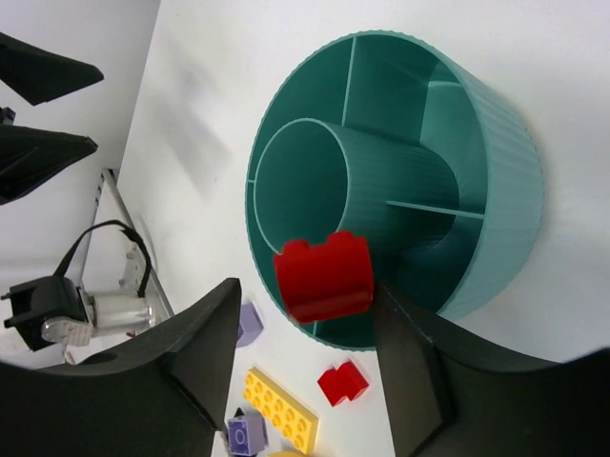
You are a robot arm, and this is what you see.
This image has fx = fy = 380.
[request] If this photo were flipped upside down, would the purple brick at (246, 428) appear below the central cup?
[reply] No.
[request] With two side-by-side cameras at this spot, which would have the smaller pixel offset between views: the purple brick at (246, 428) or the central cup?
[reply] The purple brick.
[request] If a robot cleared objects in order of distance from the camera, farthest first, would the purple brick at (246, 428) be cleared before the red lego at (325, 280)?
[reply] Yes.
